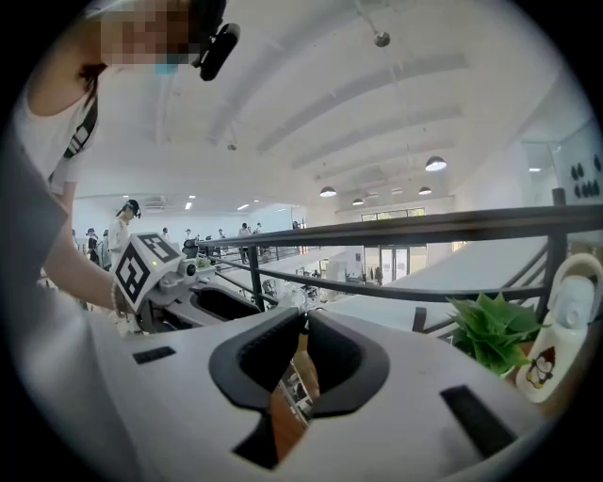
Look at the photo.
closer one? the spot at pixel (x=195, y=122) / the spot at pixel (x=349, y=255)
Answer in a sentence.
I'd say the spot at pixel (x=195, y=122).
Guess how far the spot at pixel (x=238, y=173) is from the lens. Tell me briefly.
Roughly 469 centimetres.
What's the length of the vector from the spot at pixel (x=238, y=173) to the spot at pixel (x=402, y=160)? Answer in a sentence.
I'd say 595 centimetres.
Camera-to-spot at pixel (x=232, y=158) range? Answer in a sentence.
The spot at pixel (x=232, y=158) sits about 391 centimetres away.
